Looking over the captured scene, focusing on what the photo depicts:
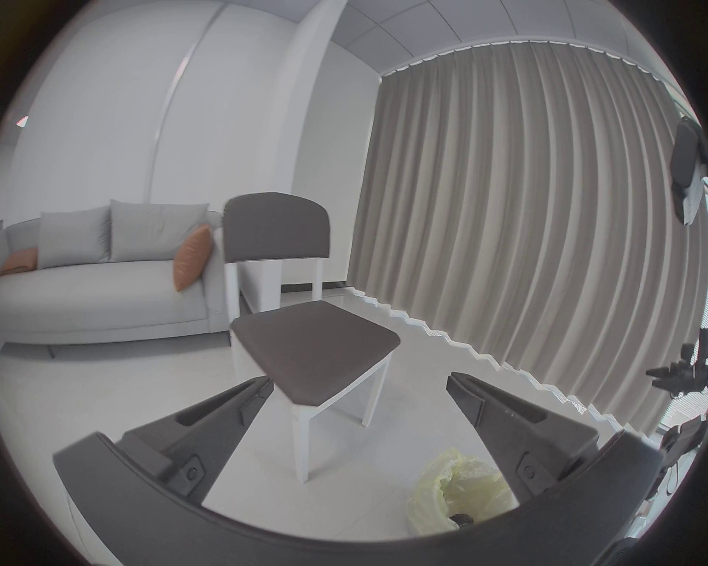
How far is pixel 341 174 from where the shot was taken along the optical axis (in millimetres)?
1951

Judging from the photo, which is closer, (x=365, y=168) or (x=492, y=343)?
(x=492, y=343)

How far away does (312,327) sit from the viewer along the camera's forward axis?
53.1 cm

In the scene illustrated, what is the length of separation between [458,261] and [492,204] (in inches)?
20.42

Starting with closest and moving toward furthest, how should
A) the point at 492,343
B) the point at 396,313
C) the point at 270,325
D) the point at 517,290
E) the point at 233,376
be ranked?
the point at 270,325
the point at 233,376
the point at 517,290
the point at 492,343
the point at 396,313

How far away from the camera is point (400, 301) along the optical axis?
1877 millimetres

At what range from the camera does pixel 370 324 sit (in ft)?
2.01

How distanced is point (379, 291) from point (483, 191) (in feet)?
4.48

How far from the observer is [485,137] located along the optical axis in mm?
1098

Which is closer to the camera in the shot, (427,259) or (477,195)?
(477,195)

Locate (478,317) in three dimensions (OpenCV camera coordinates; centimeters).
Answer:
(98.6, 26.5, 133.5)

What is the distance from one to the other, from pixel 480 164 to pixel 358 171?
4.475 feet

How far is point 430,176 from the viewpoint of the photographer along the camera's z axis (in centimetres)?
155.5

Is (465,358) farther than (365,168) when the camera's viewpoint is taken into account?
No

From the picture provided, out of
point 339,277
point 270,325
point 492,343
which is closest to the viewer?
point 270,325

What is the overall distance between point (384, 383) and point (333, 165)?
207.8cm

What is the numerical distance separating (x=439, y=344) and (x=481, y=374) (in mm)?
410

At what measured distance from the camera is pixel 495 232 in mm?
1194

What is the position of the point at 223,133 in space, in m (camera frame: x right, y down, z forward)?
(-1.042, -1.204, 1.068)

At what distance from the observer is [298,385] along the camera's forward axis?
324 millimetres

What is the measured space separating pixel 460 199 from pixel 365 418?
1.61 m

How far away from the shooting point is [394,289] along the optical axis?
1917 millimetres

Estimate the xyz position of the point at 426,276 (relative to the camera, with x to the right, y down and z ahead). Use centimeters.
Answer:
(64.8, -6.4, 165.2)
